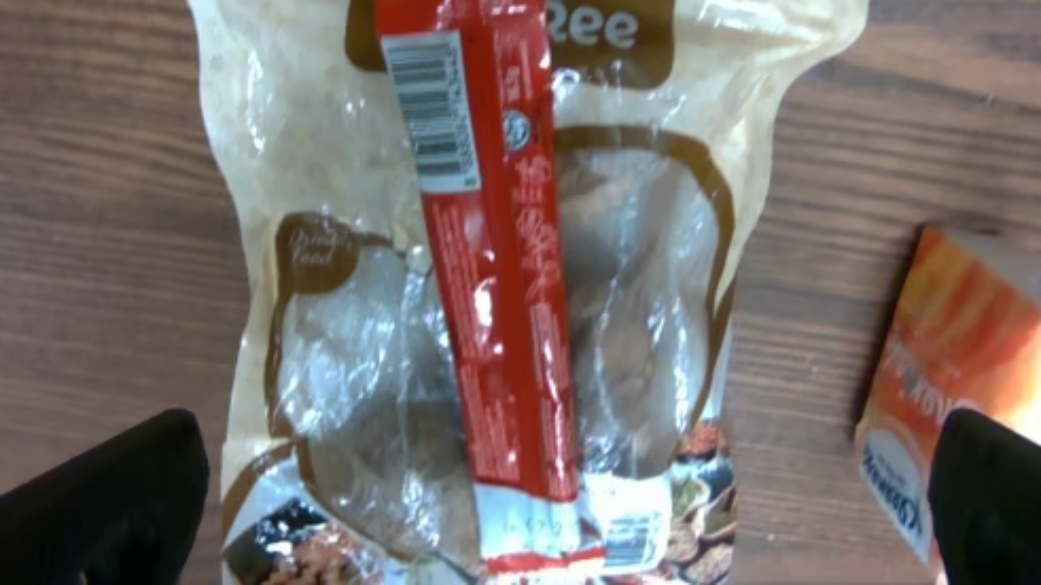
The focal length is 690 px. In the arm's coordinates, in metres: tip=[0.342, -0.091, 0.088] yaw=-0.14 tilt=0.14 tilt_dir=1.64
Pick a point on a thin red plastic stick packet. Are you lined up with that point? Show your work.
Thin red plastic stick packet: pixel (501, 246)
Spot straight below the gripper: (560, 275)
Error right in the picture ≈ -0.013 m
Error up in the picture ≈ 0.006 m
Picture right, in the arm's axes = (cos(yaw), sin(yaw)) = (cos(-0.14), sin(-0.14)) = (0.990, -0.140)
Picture up, in the arm's axes = (-sin(yaw), cos(yaw)) = (0.140, 0.990)
Move = error right · picture right + error up · picture up = -0.013 · (0.990, -0.140) + 0.006 · (0.140, 0.990) = (-0.012, 0.008) m
Target = tip + move = (0.342, -0.091) + (-0.012, 0.008) = (0.330, -0.083) m
Distance to move = √((-0.012)² + 0.008²) = 0.014 m
Lined up (within 0.02 m)? 0.014 < 0.02, so yes
